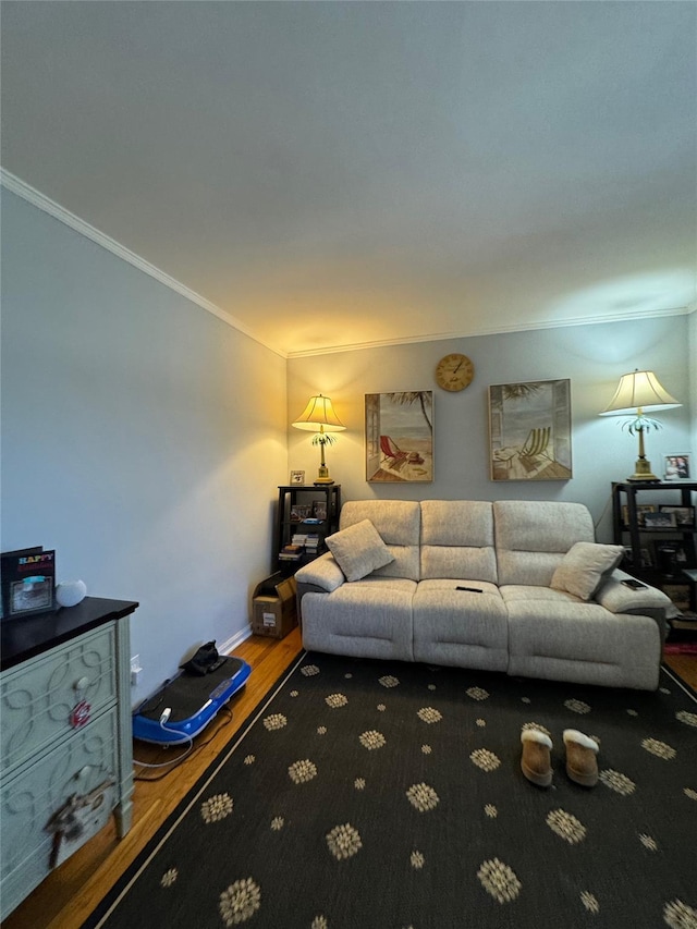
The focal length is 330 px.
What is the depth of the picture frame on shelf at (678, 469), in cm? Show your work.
Edge pixels: (664, 477), (692, 477)
True size across the line of sight ≈ 22.2 cm
Size in the image = 692 − 664 = 28 px
Distance from the camera = focal length × true size / size in the image = 330 × 22.2 / 28 = 261.6 cm
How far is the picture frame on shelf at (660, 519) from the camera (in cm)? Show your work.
Edge pixels: (643, 520), (676, 520)
True size across the line of sight ≈ 24.3 cm
Size in the image = 676 − 643 = 33 px
Distance from the camera = focal length × true size / size in the image = 330 × 24.3 / 33 = 243.0 cm
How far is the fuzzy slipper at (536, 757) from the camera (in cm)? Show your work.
Edge pixels: (536, 728), (536, 786)
True size across the line of sight ≈ 23.5 cm
Size in the image = 786 − 728 = 58 px
Distance from the camera = focal length × true size / size in the image = 330 × 23.5 / 58 = 133.7 cm
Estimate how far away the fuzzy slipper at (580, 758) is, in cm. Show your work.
Edge pixels: (578, 731), (584, 787)
True size across the line of sight ≈ 22.9 cm
Size in the image = √((584 − 578)² + (787 − 731)²) = 56 px
Distance from the camera = focal length × true size / size in the image = 330 × 22.9 / 56 = 134.9 cm
